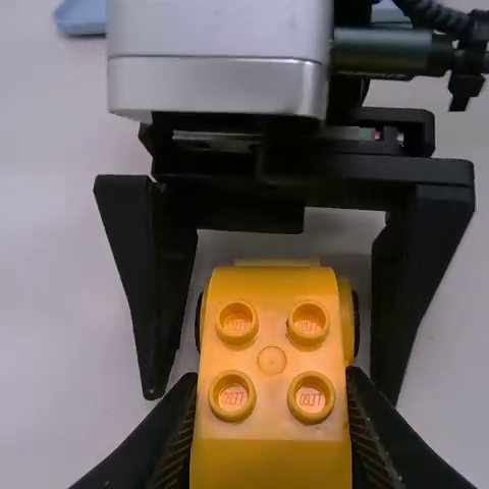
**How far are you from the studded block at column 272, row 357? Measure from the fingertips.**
0.013 m

